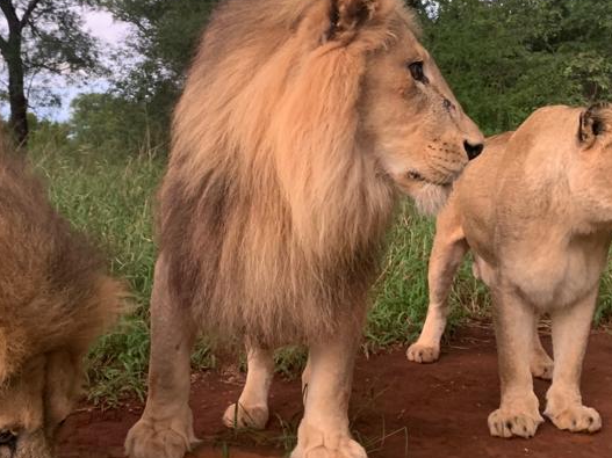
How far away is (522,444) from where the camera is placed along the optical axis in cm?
347

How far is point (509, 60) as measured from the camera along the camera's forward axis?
13673 millimetres

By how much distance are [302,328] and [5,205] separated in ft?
3.79

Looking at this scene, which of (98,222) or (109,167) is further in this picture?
(109,167)

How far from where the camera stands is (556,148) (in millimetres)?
3668

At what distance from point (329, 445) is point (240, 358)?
1.10 metres

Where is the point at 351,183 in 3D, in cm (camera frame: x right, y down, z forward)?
(12, -13, 265)

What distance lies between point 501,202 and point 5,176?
216 cm

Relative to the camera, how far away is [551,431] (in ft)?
11.9

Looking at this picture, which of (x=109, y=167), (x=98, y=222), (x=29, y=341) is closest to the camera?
(x=29, y=341)

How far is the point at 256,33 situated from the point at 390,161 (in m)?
0.56

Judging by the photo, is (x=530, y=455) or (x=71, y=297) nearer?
(x=71, y=297)

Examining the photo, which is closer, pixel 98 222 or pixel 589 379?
pixel 589 379

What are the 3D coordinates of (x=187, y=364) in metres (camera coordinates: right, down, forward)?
(-0.39, 0.44, 3.04)

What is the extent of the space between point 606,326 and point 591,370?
3.16 ft

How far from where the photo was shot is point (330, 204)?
8.61 feet

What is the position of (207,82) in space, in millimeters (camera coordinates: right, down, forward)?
(-301, -447, 2821)

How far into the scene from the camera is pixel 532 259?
11.8 ft

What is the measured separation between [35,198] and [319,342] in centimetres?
116

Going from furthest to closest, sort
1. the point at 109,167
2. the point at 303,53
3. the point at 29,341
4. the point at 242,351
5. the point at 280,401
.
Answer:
the point at 109,167 → the point at 280,401 → the point at 242,351 → the point at 303,53 → the point at 29,341

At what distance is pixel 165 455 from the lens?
2.88m

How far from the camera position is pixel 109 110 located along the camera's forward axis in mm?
16315

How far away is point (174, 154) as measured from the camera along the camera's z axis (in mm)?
2920
